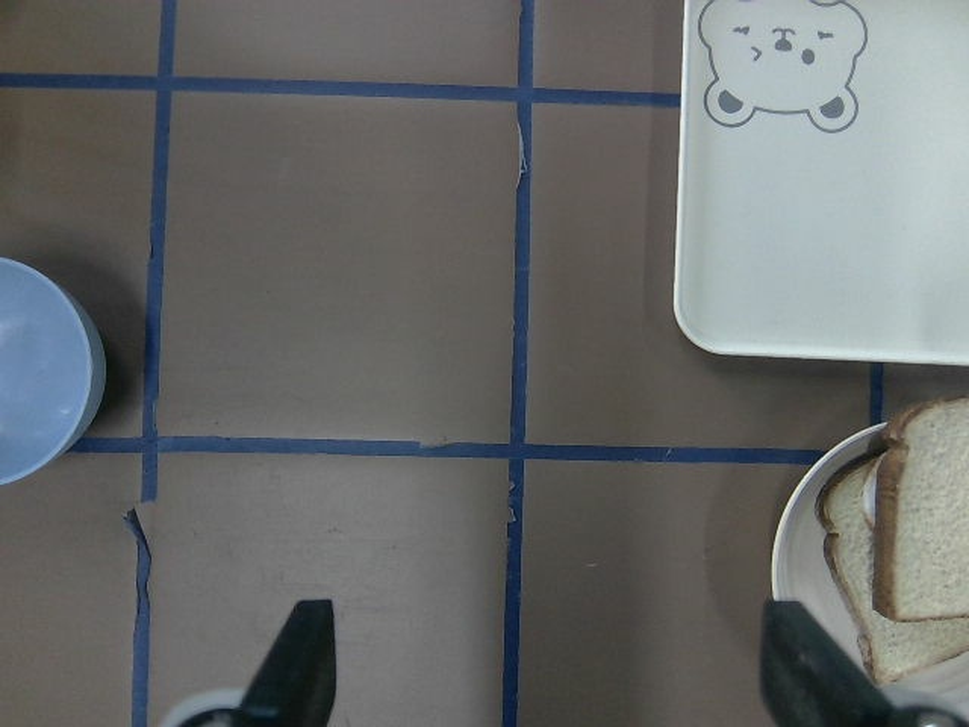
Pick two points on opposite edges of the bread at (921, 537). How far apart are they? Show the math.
True size ~ 13.7 cm
Edges: (921, 405), (921, 618)
Size in pixels = 618 - 405 = 213 px
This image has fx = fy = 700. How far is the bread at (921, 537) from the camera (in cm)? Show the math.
Depth = focal length * true size / size in pixels = 700 * 13.7 / 213 = 45.0 cm
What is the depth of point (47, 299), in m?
0.435
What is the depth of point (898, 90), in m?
0.477
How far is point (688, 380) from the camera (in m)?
0.470
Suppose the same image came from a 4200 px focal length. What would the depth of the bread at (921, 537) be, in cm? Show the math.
Depth = focal length * true size / size in pixels = 4200 * 13.7 / 213 = 270.1 cm
